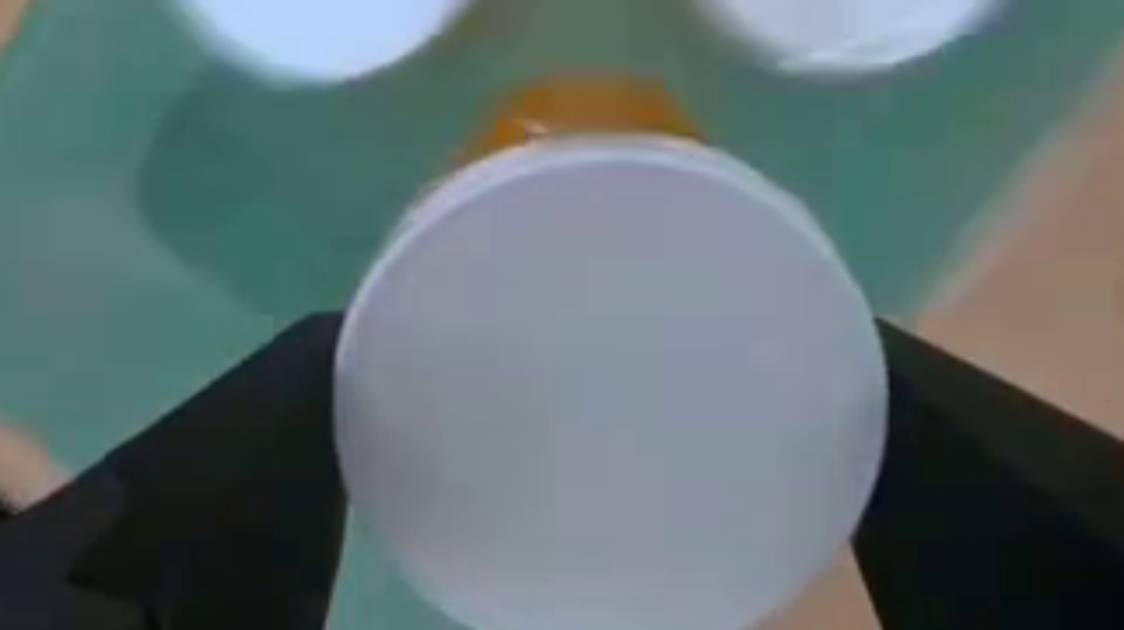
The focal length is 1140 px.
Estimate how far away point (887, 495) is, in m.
0.090
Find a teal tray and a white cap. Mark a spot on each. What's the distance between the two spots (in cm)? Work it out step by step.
Teal tray: pixel (152, 208), depth ~ 23.2 cm
White cap: pixel (611, 365), depth ~ 9.0 cm
Difference across the image ~ 7.9 cm
Depth difference = 23.2 - 9.0 = 14.2 cm
Straight-line distance = sqrt(difference across the image**2 + depth difference**2) = sqrt(7.9**2 + 14.2**2) = 16.2 cm
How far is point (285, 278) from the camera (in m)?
0.232
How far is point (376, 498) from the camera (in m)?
0.092
